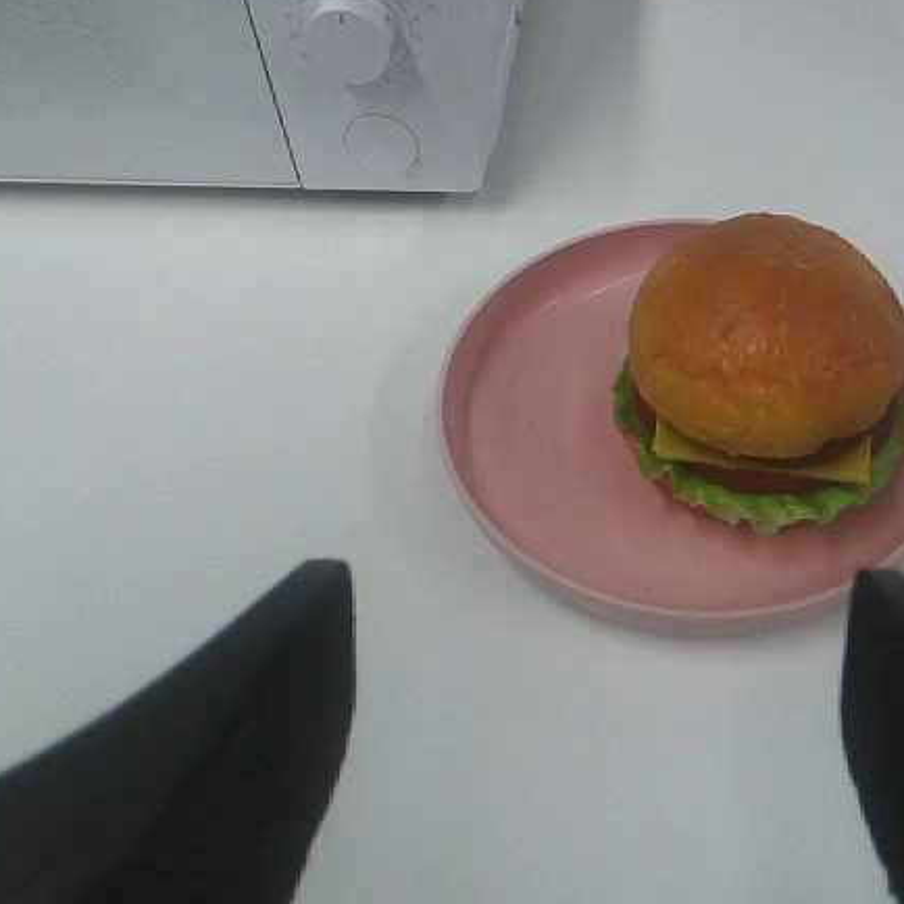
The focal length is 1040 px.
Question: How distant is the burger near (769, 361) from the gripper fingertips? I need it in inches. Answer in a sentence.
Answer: The gap between the jaw tips and the burger near (769, 361) is about 9.2 inches.

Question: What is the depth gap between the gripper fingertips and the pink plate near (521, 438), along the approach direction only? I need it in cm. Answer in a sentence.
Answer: The gripper's remaining advance to be level with the pink plate near (521, 438) is 29.6 centimetres.

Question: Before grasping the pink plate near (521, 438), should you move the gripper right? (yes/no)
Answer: No

